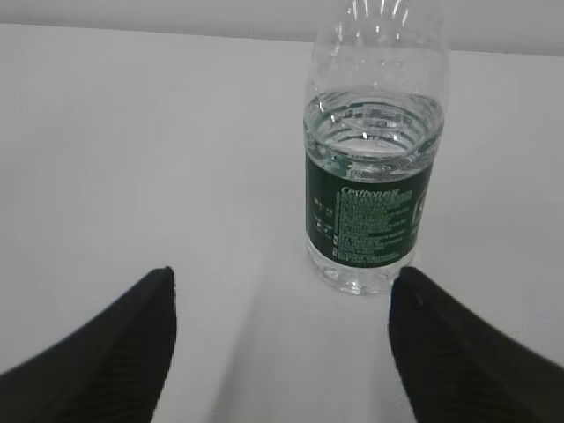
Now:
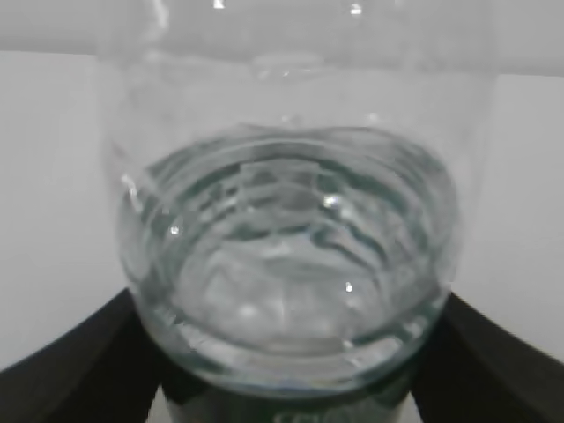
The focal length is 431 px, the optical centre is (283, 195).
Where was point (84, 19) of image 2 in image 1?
[222, 14]
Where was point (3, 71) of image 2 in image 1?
[170, 53]
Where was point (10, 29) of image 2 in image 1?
[169, 21]
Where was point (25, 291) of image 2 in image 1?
[212, 182]
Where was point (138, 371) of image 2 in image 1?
on the gripper
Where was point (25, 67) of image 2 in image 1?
[184, 50]
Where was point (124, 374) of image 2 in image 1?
on the gripper
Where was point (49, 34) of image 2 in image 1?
[197, 25]
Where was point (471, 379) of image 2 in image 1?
on the gripper
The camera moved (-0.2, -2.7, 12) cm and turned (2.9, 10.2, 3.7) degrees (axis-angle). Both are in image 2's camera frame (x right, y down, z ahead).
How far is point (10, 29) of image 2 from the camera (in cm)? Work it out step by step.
Match in image 1: (169, 21)
Lens distortion: small
Corrected for the turn = (169, 21) rotated by (-2.9, -10.2, -3.7) degrees = (74, 46)
Parallax in x = 74 - 10 = 64 px
Pixels from centre = 74 - 283 = -209 px
Depth = (focal length × move right - pixels from centre × move ahead) / parallax = (431 × (-0.2) - (-209) × 12) / 64 = (-86.2 - (-2508)) / 64 = 2421.8 / 64 = 37.8 cm
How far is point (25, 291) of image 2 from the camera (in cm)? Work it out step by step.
Match in image 1: (212, 182)
Lens distortion: small
Corrected for the turn = (212, 182) rotated by (-2.9, -10.2, -3.7) degrees = (130, 211)
Parallax in x = 130 - 25 = 105 px
Pixels from centre = 130 - 283 = -153 px
Depth = (focal length × move right - pixels from centre × move ahead) / parallax = (431 × (-0.2) - (-153) × 12) / 105 = (-86.2 - (-1836)) / 105 = 1749.8 / 105 = 16.7 cm
